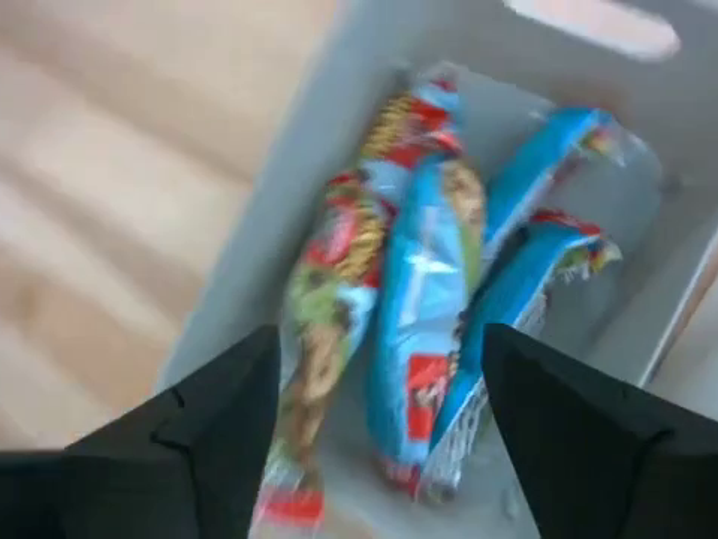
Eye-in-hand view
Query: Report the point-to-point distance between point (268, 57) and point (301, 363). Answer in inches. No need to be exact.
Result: 7
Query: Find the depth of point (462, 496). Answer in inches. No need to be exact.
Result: 8
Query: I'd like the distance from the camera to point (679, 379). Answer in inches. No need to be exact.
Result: 7
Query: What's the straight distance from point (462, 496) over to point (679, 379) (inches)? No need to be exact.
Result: 4
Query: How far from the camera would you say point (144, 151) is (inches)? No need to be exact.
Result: 10
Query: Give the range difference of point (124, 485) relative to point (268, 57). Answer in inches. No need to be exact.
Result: -8
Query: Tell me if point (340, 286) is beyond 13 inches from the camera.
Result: No.
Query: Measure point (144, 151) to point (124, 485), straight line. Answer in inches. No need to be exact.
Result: 10
